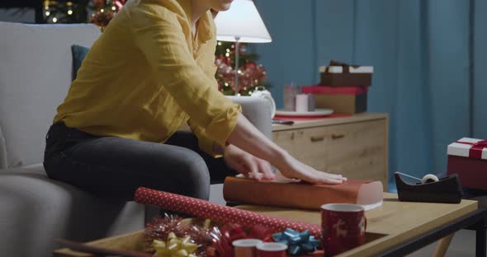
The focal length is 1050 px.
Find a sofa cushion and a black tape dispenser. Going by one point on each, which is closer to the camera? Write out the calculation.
Sofa cushion: at (78, 58), depth ~ 378.5 cm
Black tape dispenser: at (429, 189), depth ~ 280.4 cm
Comparison: 280.4 < 378.5
Closer to the camera: black tape dispenser
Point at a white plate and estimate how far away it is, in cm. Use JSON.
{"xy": [304, 113], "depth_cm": 473.4}
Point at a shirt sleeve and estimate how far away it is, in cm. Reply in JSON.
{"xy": [182, 71], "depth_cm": 280.9}
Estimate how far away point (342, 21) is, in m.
5.829
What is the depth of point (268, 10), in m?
6.202
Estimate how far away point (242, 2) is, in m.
4.445
